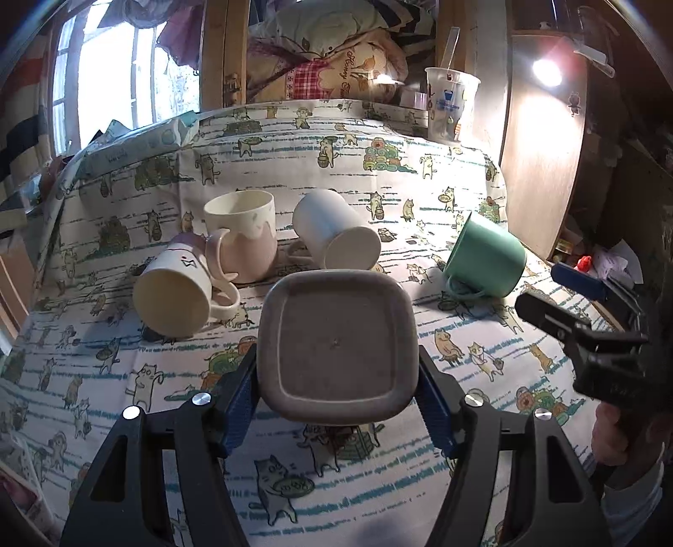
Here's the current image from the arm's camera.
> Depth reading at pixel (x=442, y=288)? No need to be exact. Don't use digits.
thirty centimetres
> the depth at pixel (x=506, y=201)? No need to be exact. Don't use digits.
forty-seven centimetres
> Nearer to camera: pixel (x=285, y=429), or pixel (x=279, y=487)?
pixel (x=279, y=487)
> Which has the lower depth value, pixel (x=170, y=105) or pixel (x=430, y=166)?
pixel (x=430, y=166)
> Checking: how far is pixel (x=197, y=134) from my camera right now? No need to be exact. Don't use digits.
thirty-eight centimetres
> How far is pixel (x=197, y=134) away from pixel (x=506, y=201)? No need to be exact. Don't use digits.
sixty-six centimetres
